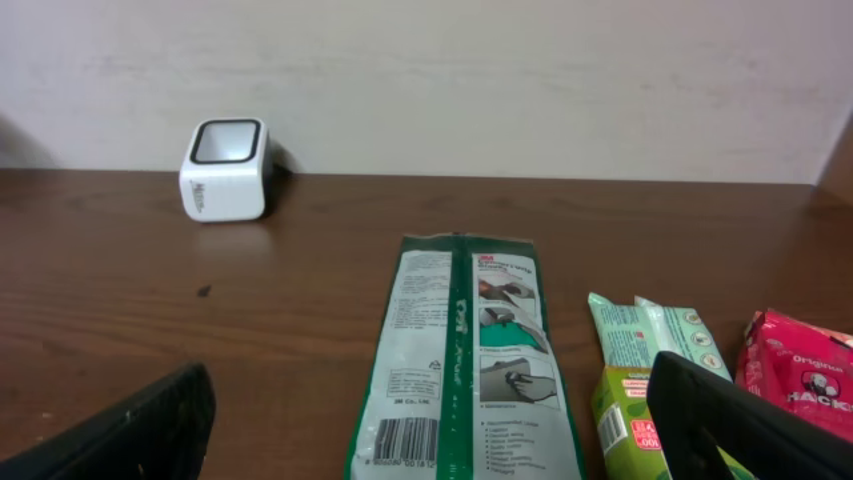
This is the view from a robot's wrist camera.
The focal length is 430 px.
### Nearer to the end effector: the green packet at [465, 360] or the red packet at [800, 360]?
The green packet.

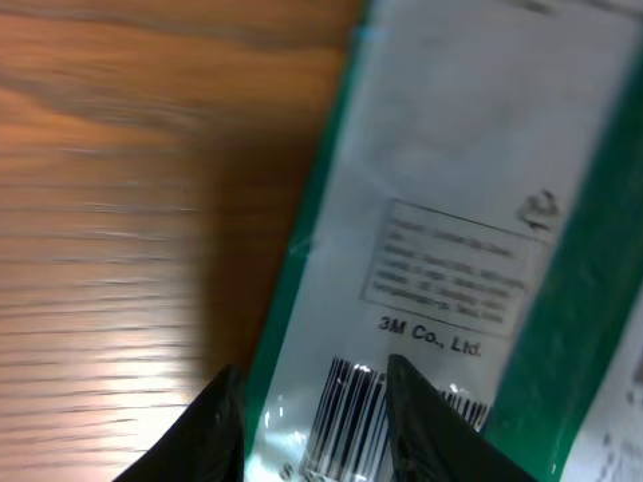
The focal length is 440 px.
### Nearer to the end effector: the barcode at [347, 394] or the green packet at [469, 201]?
The barcode.

